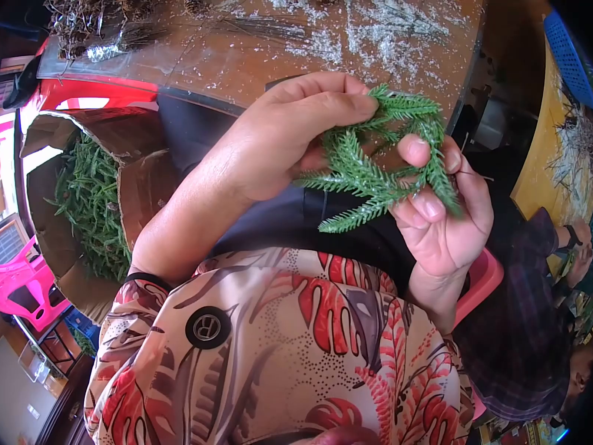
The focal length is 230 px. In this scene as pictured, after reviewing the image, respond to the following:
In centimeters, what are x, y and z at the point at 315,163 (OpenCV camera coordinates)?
(1.3, -3.9, 14.8)

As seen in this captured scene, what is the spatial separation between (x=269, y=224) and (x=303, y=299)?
128mm

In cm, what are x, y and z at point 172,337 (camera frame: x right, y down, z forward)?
(-9.9, 9.3, 14.8)

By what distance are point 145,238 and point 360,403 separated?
265 mm

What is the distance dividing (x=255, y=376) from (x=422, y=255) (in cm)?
16.1

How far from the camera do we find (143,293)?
189 mm

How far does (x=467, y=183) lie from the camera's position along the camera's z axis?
0.105 metres

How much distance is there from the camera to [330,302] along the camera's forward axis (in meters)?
0.198

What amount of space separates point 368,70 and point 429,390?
32.4 cm

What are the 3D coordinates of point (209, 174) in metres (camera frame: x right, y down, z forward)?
(-0.057, -0.032, 0.141)

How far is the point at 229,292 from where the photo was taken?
186mm

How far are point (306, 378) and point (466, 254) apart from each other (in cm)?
15.9

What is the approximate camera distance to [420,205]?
0.124 metres

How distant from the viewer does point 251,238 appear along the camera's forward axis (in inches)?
11.88

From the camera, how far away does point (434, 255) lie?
0.160 meters

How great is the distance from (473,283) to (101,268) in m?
1.186

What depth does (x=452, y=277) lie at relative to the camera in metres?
0.173

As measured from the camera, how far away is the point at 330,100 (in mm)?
110
